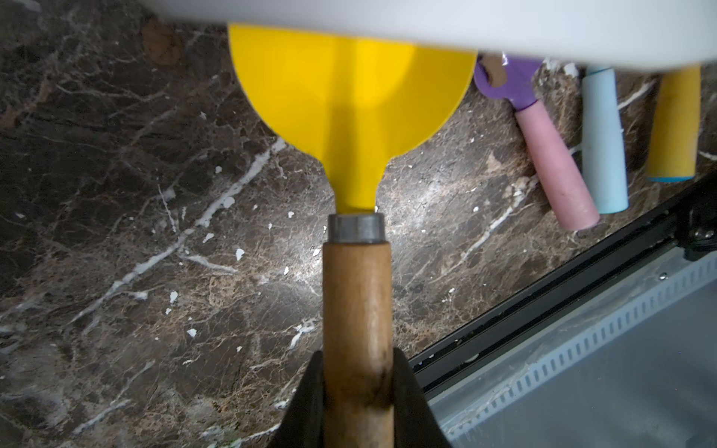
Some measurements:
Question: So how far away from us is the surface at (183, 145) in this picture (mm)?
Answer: About 156 mm

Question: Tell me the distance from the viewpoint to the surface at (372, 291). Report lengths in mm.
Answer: About 71 mm

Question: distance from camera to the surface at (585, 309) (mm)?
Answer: About 261 mm

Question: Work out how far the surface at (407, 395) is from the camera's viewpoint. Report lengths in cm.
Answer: About 7 cm

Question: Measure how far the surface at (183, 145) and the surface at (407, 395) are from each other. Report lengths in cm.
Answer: About 17 cm

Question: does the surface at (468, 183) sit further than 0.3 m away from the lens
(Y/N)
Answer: N

